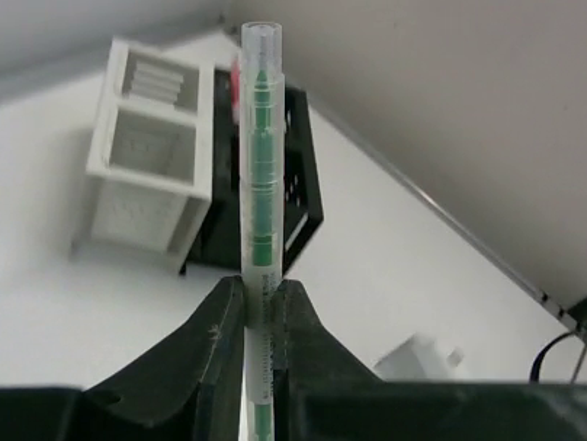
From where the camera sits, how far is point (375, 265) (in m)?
0.703

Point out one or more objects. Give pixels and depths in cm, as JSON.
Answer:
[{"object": "green pen", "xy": [260, 163], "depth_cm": 12.3}, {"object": "joined white box", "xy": [150, 184], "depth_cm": 47.4}]

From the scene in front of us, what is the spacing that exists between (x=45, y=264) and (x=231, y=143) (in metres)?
0.211

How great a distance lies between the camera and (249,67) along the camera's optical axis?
115 millimetres

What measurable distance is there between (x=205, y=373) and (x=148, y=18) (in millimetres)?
836

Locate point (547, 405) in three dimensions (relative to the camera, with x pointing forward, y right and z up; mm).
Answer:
(34, 15, -11)

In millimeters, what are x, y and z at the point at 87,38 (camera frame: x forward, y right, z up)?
(761, -278, 245)

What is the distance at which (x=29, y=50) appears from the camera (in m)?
0.695

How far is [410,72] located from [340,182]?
204mm

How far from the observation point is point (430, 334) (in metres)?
0.666

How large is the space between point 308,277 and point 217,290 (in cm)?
52.1

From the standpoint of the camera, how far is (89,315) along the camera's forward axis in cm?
51.8

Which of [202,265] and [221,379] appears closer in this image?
[221,379]

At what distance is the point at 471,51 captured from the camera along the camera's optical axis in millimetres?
770

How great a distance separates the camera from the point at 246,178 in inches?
4.95

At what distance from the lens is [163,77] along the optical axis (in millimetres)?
599

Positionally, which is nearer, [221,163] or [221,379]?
[221,379]

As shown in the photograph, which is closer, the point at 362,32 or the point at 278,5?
the point at 362,32
